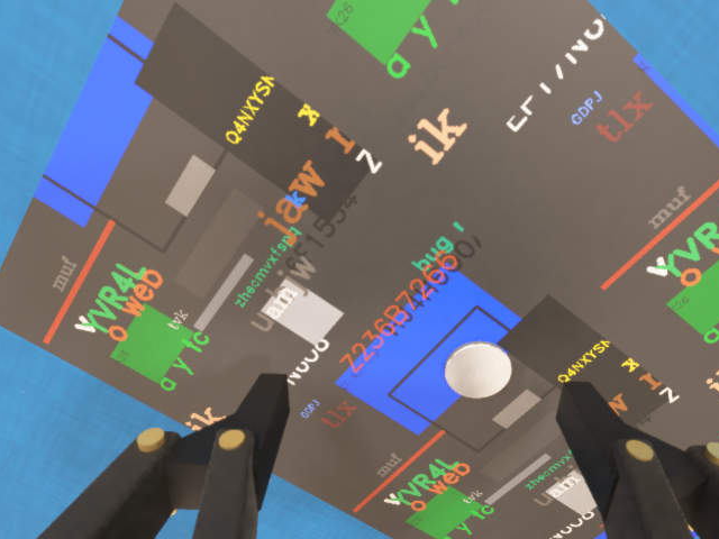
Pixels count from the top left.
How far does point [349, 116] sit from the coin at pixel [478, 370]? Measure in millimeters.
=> roughly 76 millimeters
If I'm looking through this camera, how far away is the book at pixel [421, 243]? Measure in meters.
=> The camera is 0.12 meters from the book at pixel [421, 243].
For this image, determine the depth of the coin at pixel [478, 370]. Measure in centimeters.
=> The coin at pixel [478, 370] sits about 13 centimeters away.
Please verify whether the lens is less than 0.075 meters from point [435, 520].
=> No.
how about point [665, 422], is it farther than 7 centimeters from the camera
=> Yes.
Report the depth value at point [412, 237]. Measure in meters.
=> It's roughly 0.12 meters from the lens.
